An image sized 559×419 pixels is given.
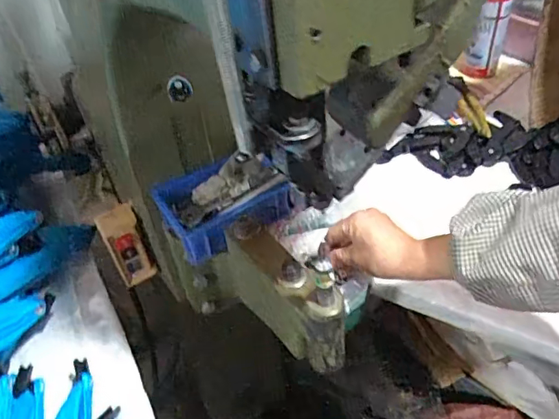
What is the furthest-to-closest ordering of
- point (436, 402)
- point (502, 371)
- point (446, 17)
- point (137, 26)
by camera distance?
point (436, 402), point (502, 371), point (137, 26), point (446, 17)

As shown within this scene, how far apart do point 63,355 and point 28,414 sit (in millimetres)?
100

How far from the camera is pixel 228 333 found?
1157 mm

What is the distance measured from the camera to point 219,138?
2.062 ft

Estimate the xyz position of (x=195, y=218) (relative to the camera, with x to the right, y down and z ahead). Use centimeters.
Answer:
(-9.6, 1.1, 59.0)

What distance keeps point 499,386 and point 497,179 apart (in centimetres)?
53.9

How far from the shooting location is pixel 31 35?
46.22 inches

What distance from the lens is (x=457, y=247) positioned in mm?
461

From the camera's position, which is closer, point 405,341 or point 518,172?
point 518,172

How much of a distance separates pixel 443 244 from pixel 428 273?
32 mm

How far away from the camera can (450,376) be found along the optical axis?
119.4 centimetres

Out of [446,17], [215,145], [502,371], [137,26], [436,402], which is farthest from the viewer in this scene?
[436,402]

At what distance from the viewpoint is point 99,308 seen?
0.669 metres

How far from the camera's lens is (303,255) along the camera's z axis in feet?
2.133

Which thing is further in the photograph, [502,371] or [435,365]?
[435,365]

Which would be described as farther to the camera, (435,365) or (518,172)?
(435,365)

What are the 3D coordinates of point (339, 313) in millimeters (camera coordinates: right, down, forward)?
(54, 95, 466)

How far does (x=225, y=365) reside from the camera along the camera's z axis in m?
1.166

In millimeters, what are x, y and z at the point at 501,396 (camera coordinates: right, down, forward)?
(479, 404, 1107)

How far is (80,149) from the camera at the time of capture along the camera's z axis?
71.1cm

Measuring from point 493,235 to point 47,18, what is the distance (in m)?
1.115

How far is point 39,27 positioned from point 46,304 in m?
0.818

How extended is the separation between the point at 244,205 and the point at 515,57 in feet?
2.310
